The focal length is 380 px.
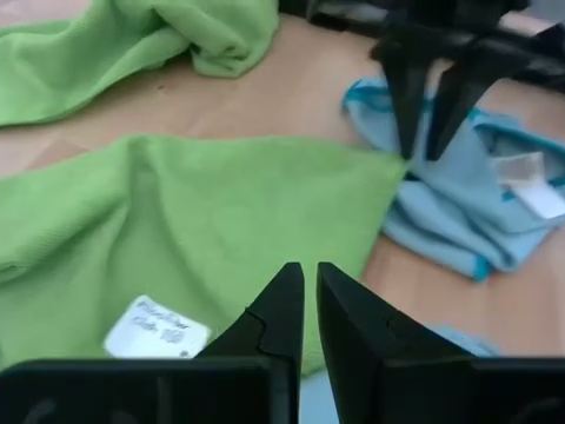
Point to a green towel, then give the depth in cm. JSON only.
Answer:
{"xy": [132, 224], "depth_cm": 23.2}

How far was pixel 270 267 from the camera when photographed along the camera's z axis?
9.20 inches

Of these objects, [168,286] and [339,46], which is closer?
[168,286]

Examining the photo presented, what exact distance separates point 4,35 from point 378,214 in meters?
0.359

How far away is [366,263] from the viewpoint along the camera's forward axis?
25.4 cm

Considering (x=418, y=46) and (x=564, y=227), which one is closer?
(x=418, y=46)

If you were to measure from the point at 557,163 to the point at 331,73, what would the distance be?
21.3 centimetres

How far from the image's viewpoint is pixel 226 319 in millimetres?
209

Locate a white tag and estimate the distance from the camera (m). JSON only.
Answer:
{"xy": [157, 326], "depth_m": 0.203}

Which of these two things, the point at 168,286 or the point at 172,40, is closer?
the point at 168,286

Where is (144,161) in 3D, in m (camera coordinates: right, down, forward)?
(-0.094, -0.034, 0.256)

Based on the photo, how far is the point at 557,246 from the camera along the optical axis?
11.18 inches

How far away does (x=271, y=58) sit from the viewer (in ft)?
1.277

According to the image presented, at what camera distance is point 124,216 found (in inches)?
8.95

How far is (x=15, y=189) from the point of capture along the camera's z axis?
0.758 ft

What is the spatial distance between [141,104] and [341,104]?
7.08 inches

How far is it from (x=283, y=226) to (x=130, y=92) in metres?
0.191

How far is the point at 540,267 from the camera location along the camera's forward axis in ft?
0.885

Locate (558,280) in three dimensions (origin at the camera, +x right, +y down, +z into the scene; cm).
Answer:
(19.2, 4.8, 26.5)
